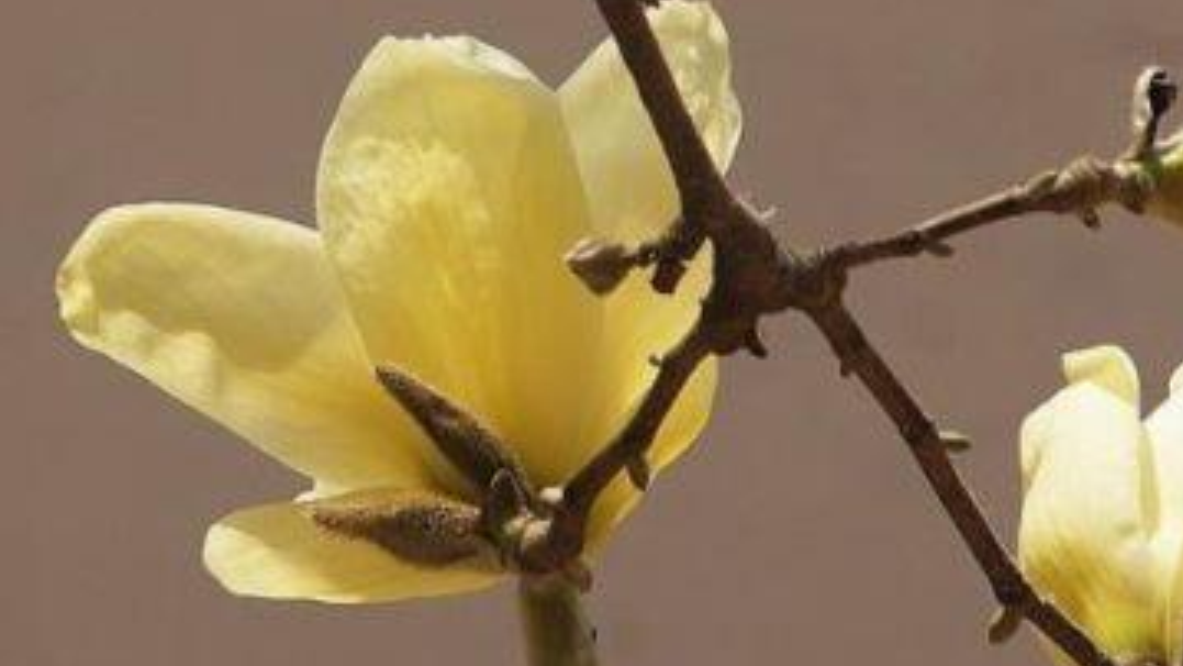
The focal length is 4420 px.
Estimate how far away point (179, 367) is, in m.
0.546
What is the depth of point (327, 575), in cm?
53.8
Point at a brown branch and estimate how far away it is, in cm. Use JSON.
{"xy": [963, 502], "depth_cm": 52.9}
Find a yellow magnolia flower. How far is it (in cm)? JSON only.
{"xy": [420, 298], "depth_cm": 54.5}
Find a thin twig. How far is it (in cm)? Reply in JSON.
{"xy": [1006, 206], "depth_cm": 50.9}
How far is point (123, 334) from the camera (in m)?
0.543
